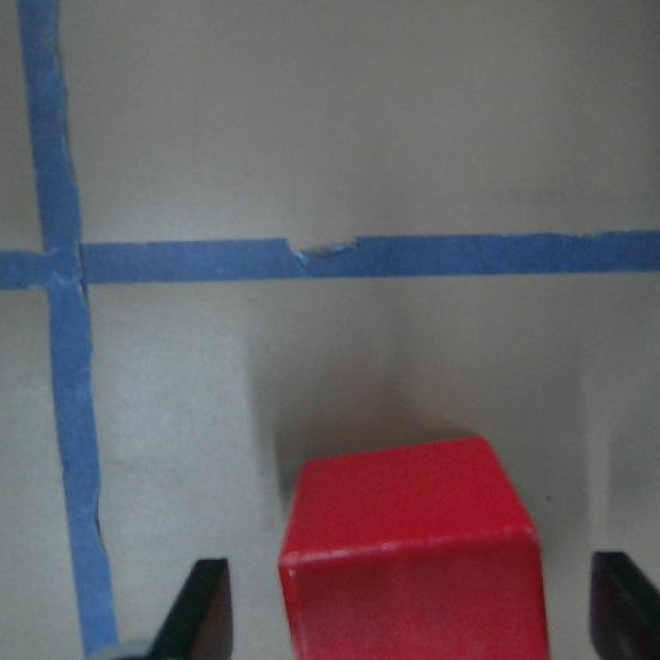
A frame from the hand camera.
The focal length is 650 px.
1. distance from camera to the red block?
0.117 m
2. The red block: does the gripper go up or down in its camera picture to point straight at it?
Up
